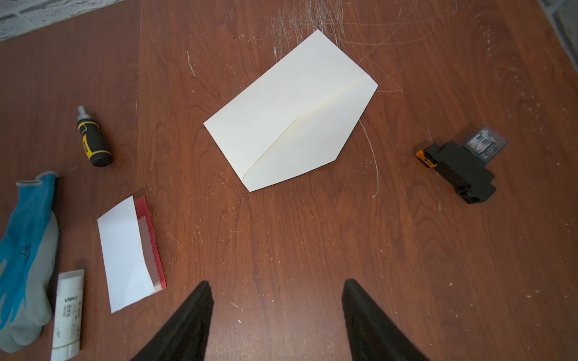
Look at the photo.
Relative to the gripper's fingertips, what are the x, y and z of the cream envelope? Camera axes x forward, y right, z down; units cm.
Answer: 19.0, 2.1, -13.0
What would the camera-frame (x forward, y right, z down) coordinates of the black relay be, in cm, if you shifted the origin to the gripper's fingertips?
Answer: 12.1, 19.6, -5.7
